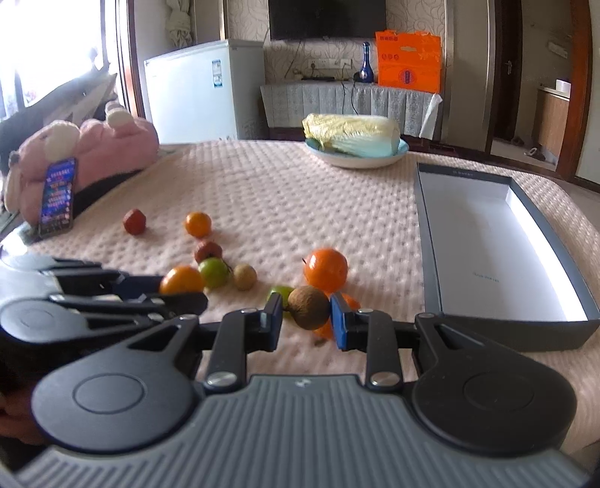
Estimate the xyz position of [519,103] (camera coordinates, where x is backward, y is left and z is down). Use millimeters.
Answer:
(-2311, -2560, -1518)

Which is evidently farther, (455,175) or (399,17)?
(399,17)

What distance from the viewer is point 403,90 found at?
4.874 ft

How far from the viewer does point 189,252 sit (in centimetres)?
30.0

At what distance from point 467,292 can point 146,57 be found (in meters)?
2.648

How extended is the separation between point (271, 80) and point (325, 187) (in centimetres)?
209.6

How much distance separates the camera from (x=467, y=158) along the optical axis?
74.40 inches

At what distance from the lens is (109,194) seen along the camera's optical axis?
0.446 m

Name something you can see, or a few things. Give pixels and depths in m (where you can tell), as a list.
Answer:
- open grey box (499, 240): 0.288 m
- small brown round fruit (309, 307): 0.133 m
- pink plush toy (90, 150): 0.424 m
- phone (57, 197)

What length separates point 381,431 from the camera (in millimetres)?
40

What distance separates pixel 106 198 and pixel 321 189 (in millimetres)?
411

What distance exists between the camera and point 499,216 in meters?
0.334

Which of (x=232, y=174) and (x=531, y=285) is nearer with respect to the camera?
(x=531, y=285)

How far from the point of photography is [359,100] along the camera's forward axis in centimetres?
162.8

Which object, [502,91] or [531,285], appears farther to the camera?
[502,91]

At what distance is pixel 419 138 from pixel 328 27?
1.088 m

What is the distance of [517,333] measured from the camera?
152 mm

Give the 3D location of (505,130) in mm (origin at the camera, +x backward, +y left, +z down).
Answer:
(-2542, -2420, -1206)
